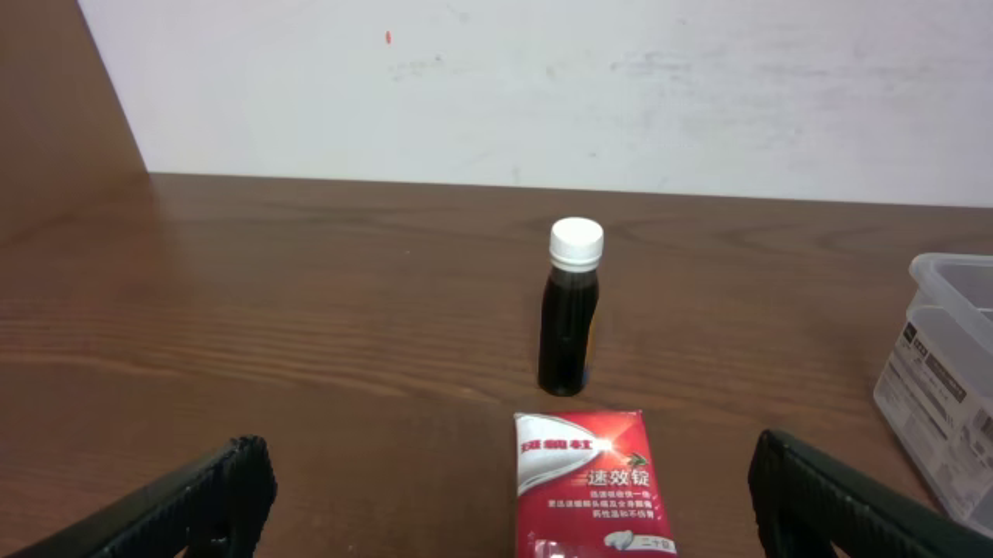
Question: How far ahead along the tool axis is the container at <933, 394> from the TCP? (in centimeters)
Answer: Approx. 14.1 centimeters

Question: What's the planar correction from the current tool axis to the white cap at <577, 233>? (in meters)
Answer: 0.044 meters right / 0.028 meters down

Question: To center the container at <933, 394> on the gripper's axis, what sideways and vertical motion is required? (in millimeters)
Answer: 231 millimeters right / 99 millimeters down

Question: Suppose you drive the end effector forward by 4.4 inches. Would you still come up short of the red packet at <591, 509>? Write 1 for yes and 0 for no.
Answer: 0

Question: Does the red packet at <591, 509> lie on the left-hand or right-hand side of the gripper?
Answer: Right

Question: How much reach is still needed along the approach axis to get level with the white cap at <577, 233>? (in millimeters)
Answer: Approx. 193 millimeters

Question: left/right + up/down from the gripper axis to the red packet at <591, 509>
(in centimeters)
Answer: 4.1 centimeters right / 11.8 centimeters down

